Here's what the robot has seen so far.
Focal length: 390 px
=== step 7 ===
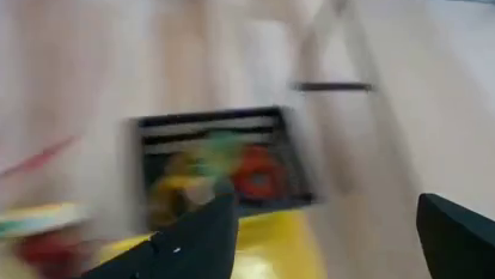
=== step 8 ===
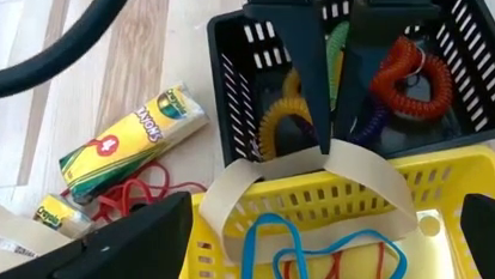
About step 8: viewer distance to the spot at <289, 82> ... 248 mm
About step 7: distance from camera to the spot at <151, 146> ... 389 mm
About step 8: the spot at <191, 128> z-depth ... 260 mm
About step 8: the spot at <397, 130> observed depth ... 237 mm
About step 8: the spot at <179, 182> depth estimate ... 260 mm
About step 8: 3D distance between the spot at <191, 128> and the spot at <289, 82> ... 71 mm
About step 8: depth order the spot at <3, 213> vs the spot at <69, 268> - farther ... the spot at <3, 213>
